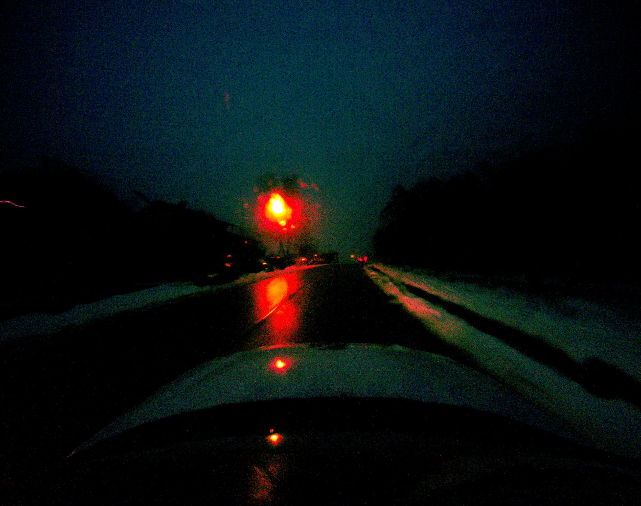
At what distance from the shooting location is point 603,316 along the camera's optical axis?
223 inches

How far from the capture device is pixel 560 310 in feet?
18.0

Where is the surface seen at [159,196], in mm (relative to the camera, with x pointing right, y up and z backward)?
(-1105, 365, -1599)

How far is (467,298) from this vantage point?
263 inches

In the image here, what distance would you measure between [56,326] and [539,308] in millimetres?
10334

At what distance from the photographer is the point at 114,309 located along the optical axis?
19.9ft

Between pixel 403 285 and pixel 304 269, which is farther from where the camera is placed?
pixel 304 269

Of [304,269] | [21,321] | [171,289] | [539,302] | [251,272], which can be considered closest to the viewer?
[21,321]

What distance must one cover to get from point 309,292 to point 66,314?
6.71 metres

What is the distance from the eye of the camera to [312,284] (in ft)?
41.2

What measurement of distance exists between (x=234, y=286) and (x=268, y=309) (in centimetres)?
558

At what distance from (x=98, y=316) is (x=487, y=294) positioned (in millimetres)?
10464

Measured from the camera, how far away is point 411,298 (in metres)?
6.95

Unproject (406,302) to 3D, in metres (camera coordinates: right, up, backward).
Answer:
(2.32, -1.42, -6.83)

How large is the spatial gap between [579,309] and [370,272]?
1104 centimetres

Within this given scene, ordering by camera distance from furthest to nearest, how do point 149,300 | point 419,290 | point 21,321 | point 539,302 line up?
1. point 419,290
2. point 149,300
3. point 539,302
4. point 21,321

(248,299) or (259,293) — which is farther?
(259,293)

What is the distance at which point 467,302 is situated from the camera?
6.36 m

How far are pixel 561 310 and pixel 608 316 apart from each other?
0.99 metres

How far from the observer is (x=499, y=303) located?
238 inches

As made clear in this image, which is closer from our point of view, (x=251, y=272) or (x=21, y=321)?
(x=21, y=321)

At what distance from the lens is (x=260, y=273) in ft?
60.2

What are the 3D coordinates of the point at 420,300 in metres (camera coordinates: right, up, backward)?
(2.60, -1.33, -6.56)
